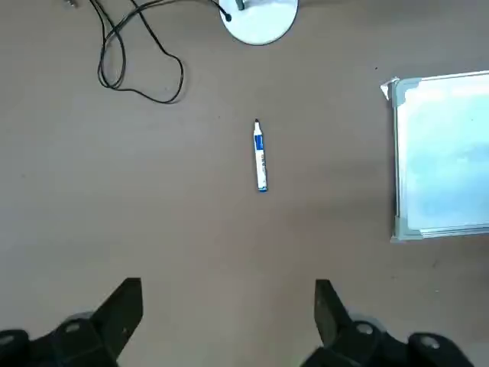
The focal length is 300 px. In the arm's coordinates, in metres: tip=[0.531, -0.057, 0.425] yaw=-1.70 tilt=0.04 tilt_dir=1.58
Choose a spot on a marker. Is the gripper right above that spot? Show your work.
Marker: pixel (257, 134)
Going straight down, the gripper lands at: (254, 185)
Error right in the picture ~ 0.006 m
Error up in the picture ~ 0.097 m
Picture right, in the arm's axes = (cos(yaw), sin(yaw)) = (cos(-1.70), sin(-1.70)) = (-0.129, -0.992)
Picture up, in the arm's axes = (-sin(yaw), cos(yaw)) = (0.992, -0.129)
Move = error right * picture right + error up * picture up = 0.006 * (-0.129, -0.992) + 0.097 * (0.992, -0.129) = (0.095, -0.018) m
Goal = tip + move = (0.531, -0.057) + (0.095, -0.018) = (0.626, -0.075) m
Distance to move = sqrt(0.095**2 + (-0.018)**2) = 0.097 m
Lined up (within 0.02 m)? 0.097 >= 0.02, so no
